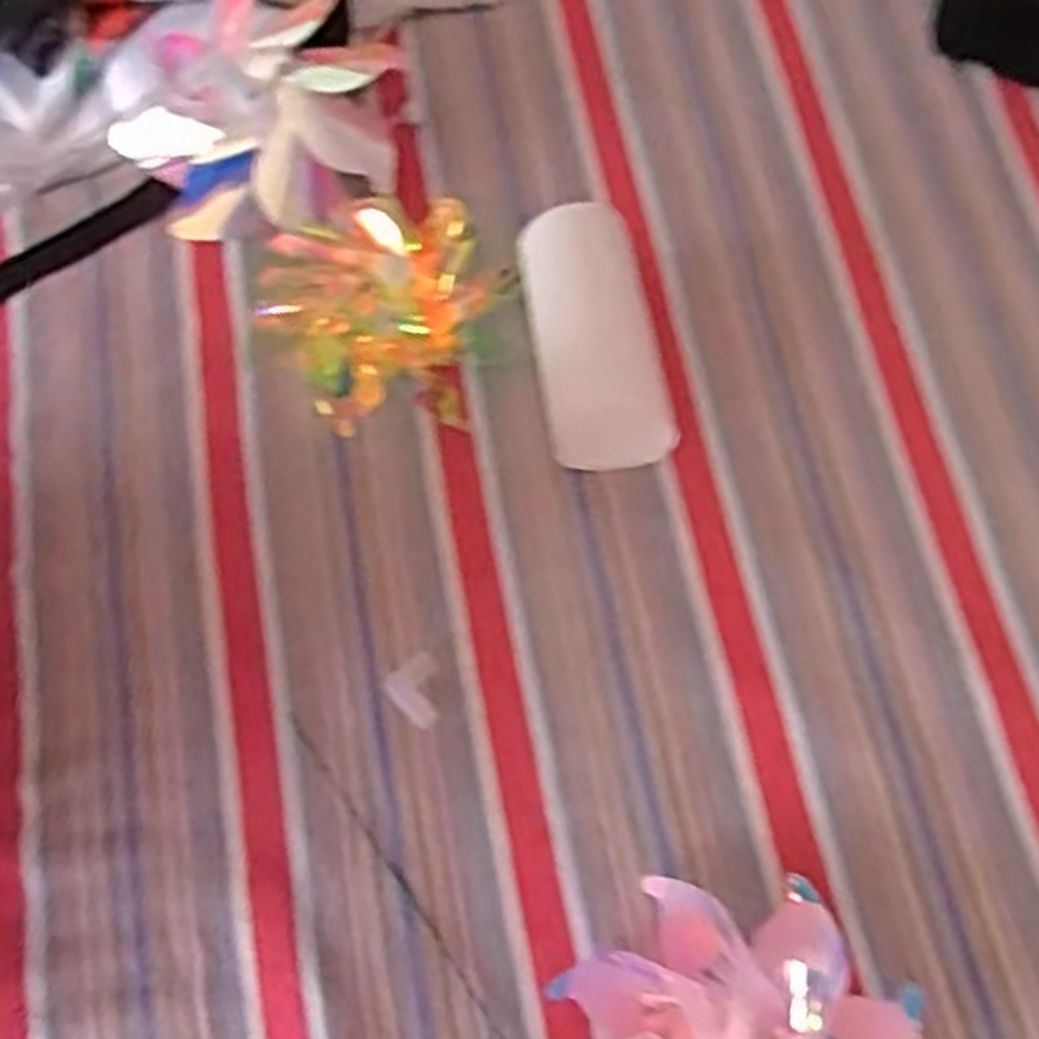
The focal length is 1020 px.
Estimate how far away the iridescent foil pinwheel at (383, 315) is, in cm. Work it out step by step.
Opposite edges: (255, 286), (514, 286)
Real span ≈ 18.6 cm
Span in the image = 514 − 255 = 259 px
Distance from the camera = focal length × real span ÷ span in the image = 1020 × 18.6 ÷ 259 = 73.3 cm
